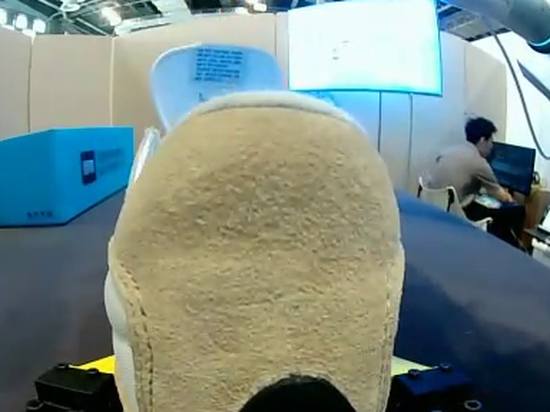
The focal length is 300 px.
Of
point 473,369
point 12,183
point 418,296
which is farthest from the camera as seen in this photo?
point 12,183

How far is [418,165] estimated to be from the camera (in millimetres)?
2151

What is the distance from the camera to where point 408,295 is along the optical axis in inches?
8.64

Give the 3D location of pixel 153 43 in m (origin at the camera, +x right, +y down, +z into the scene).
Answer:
(-1.034, -1.473, 2.258)

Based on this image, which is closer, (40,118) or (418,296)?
(418,296)

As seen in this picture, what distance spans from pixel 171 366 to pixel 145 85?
278.4cm

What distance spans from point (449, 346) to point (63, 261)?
0.34 meters

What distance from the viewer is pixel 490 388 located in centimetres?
11.3

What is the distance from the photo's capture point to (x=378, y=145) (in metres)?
2.21

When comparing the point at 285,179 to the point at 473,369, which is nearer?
the point at 285,179

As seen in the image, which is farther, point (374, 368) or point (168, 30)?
point (168, 30)

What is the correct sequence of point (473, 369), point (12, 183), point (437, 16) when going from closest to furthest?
1. point (473, 369)
2. point (12, 183)
3. point (437, 16)

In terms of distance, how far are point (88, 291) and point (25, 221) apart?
0.28 metres

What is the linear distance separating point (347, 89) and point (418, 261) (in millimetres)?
1760

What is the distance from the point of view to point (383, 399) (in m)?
0.06

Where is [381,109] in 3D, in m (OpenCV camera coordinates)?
(0.815, -0.748, 2.136)

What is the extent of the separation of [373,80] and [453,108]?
895 millimetres

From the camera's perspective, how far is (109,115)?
8.046 feet

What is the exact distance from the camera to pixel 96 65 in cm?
220.0

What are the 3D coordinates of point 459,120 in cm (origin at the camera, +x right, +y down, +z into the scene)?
(149.7, -72.5, 207.4)

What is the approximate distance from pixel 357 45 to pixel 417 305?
189.8 centimetres

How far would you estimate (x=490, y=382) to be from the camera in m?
0.12

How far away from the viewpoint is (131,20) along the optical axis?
4.12 metres
